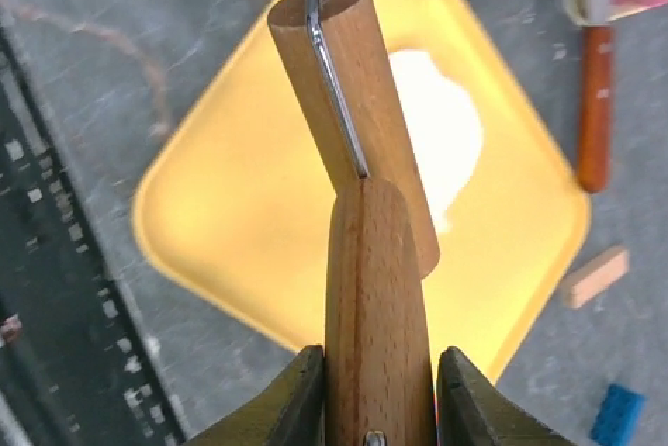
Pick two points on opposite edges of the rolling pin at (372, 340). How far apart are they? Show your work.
Physical span ≈ 2.3 cm
Edge pixels: (325, 343), (426, 338)
Span in pixels = sqrt((426 - 325)^2 + (343 - 338)^2) = 101 px
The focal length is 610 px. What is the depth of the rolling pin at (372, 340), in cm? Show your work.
Distance = focal length * physical span / span in pixels = 610 * 2.3 / 101 = 13.9 cm
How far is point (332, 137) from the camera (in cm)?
17.5
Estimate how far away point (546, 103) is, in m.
0.438
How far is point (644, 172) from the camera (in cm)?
54.2
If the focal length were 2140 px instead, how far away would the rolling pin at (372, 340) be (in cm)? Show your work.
Distance = focal length * physical span / span in pixels = 2140 * 2.3 / 101 = 48.7 cm
